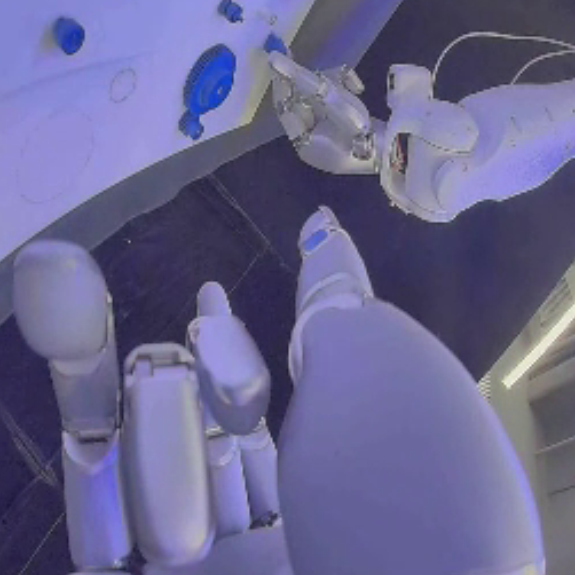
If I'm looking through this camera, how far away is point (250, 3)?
~249 millimeters
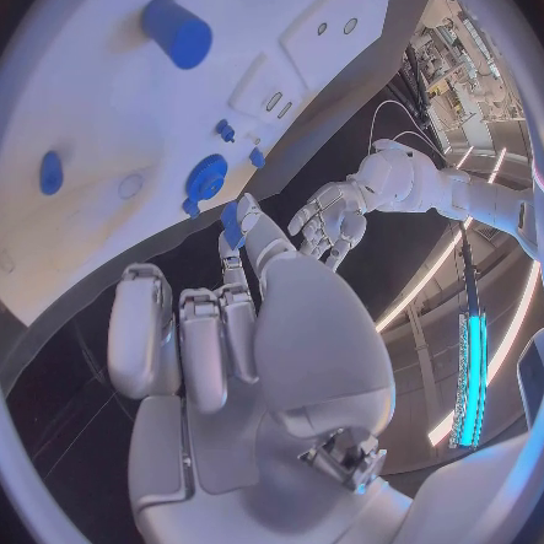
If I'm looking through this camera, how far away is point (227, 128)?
~142 millimeters
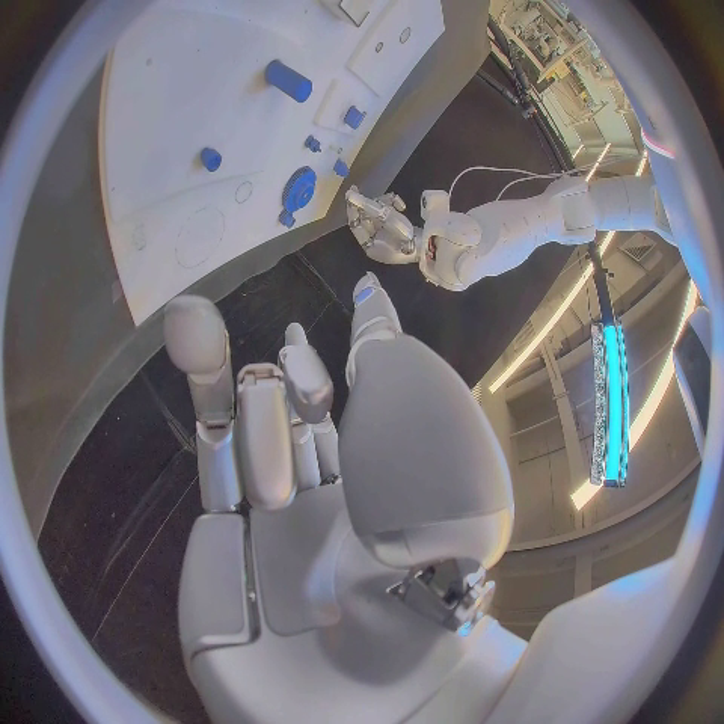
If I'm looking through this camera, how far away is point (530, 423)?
~2228 millimeters
